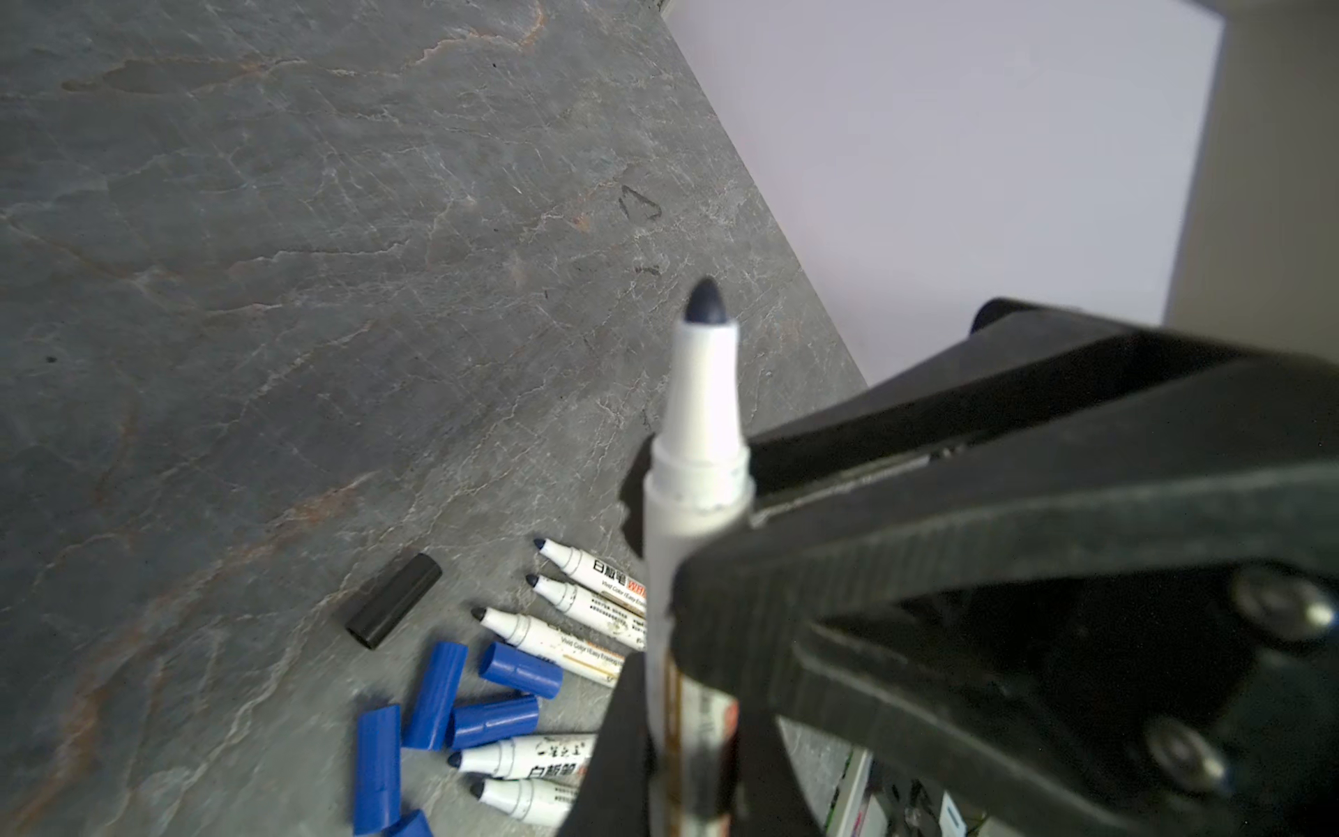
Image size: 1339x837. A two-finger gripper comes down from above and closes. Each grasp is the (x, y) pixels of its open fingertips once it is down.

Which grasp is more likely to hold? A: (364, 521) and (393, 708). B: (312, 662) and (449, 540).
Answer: B

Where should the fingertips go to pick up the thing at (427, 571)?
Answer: [[289, 682], [471, 537]]

